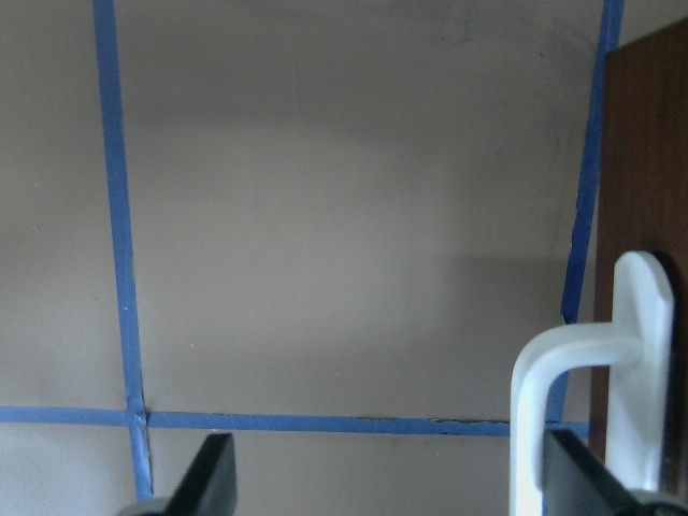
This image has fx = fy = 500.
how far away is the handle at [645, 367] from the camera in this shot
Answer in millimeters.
Around 169mm.
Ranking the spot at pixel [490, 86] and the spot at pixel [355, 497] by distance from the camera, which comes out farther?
The spot at pixel [355, 497].
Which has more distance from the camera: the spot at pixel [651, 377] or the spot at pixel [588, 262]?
The spot at pixel [588, 262].
